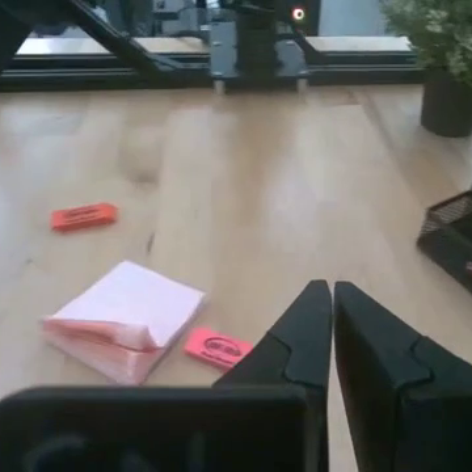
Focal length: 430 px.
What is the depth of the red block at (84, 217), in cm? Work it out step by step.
True size ≈ 5.2 cm
Edges: (51, 223), (117, 212)
Size in pixels = √((117 - 51)² + (223 - 212)²) = 67 px
Distance from the camera = focal length · true size / size in pixels = 430 · 5.2 / 67 = 33.4 cm
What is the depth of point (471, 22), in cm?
36.5
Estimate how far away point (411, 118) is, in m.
0.52
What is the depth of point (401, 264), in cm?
33.8
